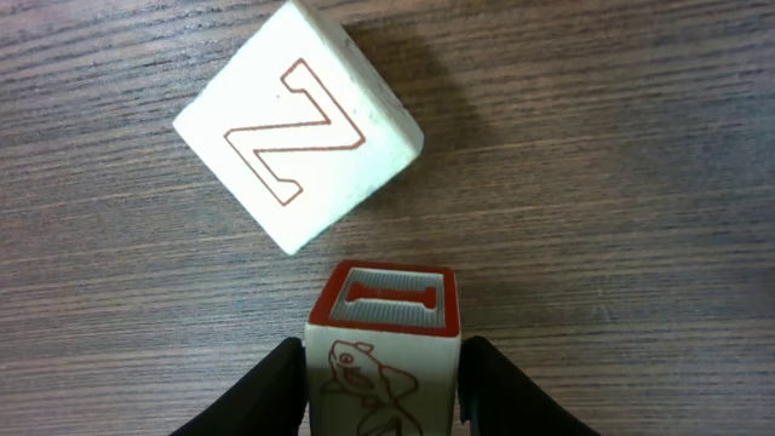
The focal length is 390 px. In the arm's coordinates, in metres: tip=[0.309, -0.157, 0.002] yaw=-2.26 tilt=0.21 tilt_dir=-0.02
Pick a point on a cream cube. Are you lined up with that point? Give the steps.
Cream cube: pixel (297, 126)
Going straight down, the gripper lands at: (384, 358)
Offset right in the picture: about -0.012 m
Offset up in the picture: about 0.056 m
Picture right, in the arm's axes = (cos(yaw), sin(yaw)) = (cos(-2.26), sin(-2.26)) = (-0.636, -0.772)
Picture up, in the arm's axes = (-sin(yaw), cos(yaw)) = (0.772, -0.636)
Move = offset right * picture right + offset up * picture up = -0.012 * (-0.636, -0.772) + 0.056 * (0.772, -0.636) = (0.051, -0.026) m
Target = tip + move = (0.309, -0.157) + (0.051, -0.026) = (0.360, -0.183) m
Distance to move = sqrt(0.051^2 + (-0.026)^2) = 0.057 m
Lined up (within 0.02 m)? 0.057 >= 0.02, so no
